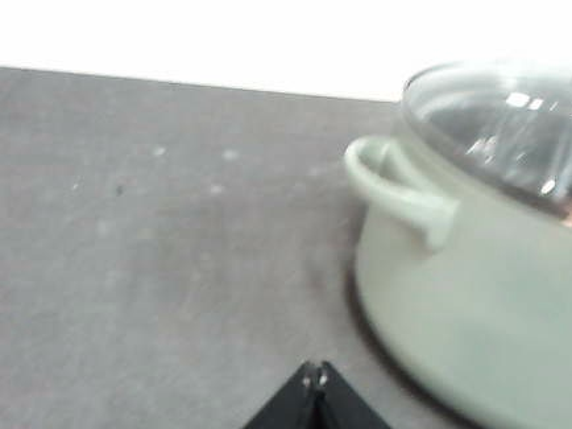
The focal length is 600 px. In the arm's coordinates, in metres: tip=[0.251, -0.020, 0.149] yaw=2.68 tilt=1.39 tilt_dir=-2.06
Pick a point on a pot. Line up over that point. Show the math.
Pot: pixel (541, 254)
Going straight down, the gripper lands: below the picture
Error right in the picture ≈ 0.097 m
Error up in the picture ≈ 0.114 m
Picture right, in the arm's axes = (cos(yaw), sin(yaw)) = (cos(2.68), sin(2.68)) = (-0.895, 0.445)
Picture up, in the arm's axes = (-sin(yaw), cos(yaw)) = (-0.445, -0.895)
Move = error right × picture right + error up × picture up = 0.097 × (-0.895, 0.445) + 0.114 × (-0.445, -0.895) = (-0.138, -0.059) m
New position = tip + move = (0.251, -0.020) + (-0.138, -0.059) = (0.113, -0.079) m
Length of the move = √((-0.138)² + (-0.059)²) = 0.150 m
Lined up already (within 0.02 m)? 0.150 ≥ 0.02, so no
